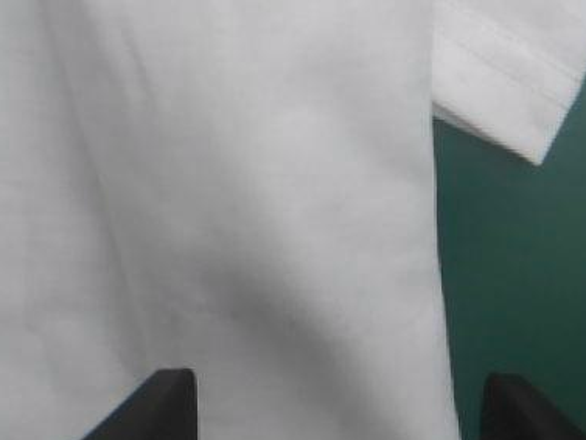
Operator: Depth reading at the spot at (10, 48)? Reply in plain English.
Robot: The camera depth at the spot at (10, 48) is 163 millimetres.
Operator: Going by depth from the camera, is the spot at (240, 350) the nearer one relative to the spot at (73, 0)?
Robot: no
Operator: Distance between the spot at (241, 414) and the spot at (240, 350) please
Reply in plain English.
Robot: Measured point to point, the spot at (241, 414) and the spot at (240, 350) are 17 millimetres apart.
